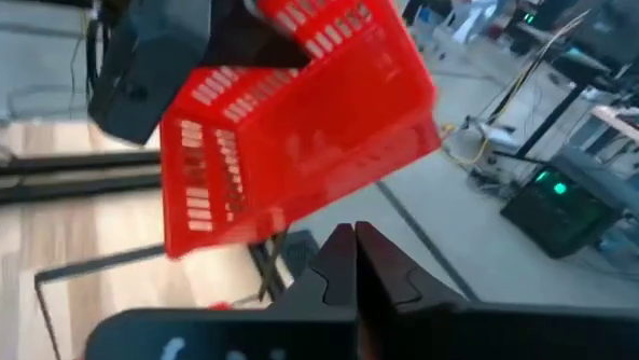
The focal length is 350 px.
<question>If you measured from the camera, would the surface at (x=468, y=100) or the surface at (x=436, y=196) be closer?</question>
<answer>the surface at (x=436, y=196)</answer>
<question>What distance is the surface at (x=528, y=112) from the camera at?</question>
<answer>around 3.65m</answer>
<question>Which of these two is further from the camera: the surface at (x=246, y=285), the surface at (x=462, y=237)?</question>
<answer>the surface at (x=462, y=237)</answer>
